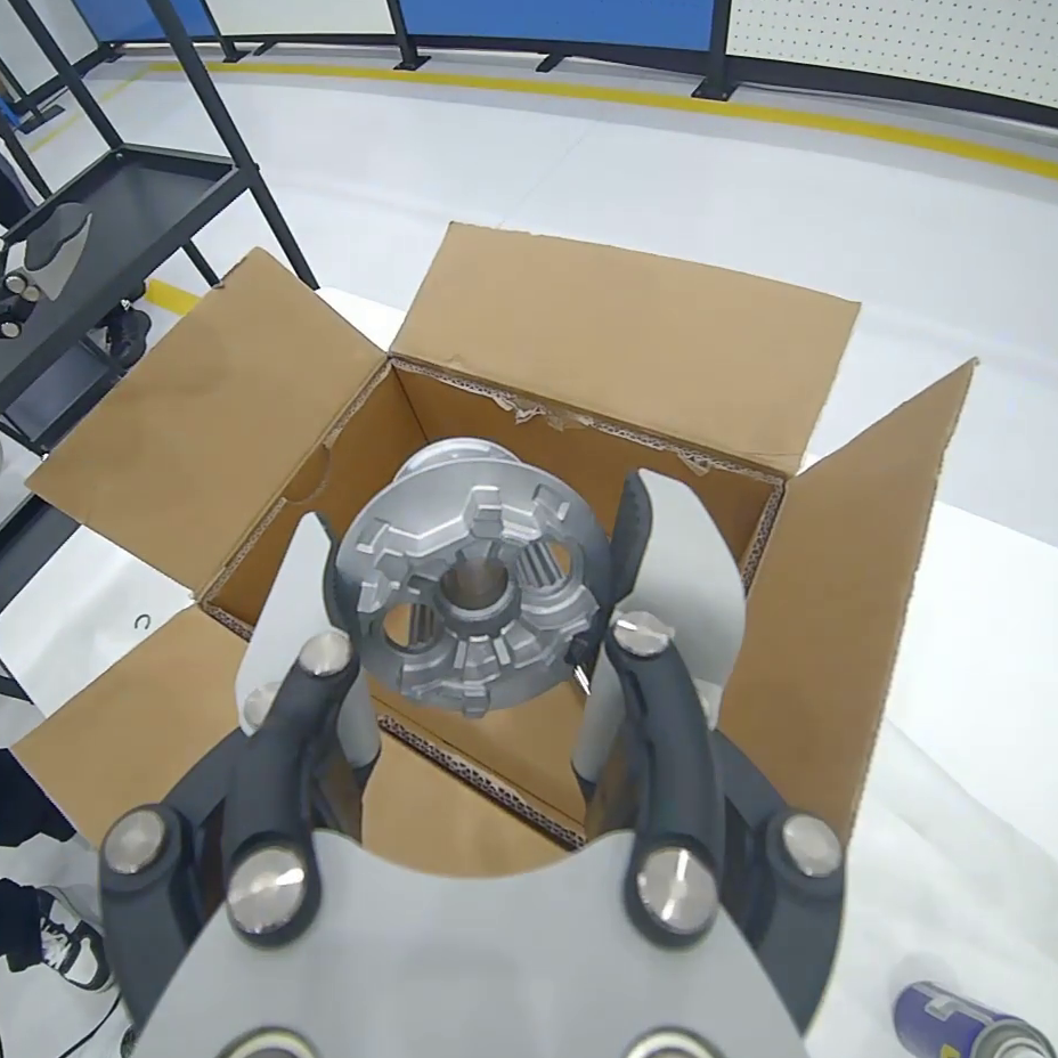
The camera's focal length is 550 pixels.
In terms of distance to the camera, which is greater: the box at 651,343 or the ribbed hub at 468,595?
The box.
Determine whether the ribbed hub at 468,595 is narrower than 100 millimetres. True or false?
True.
How far does the camera sit from the blue spray can at 971,1039? Roughly is fine. Write numbers in words.
Two hundred forty-two millimetres.
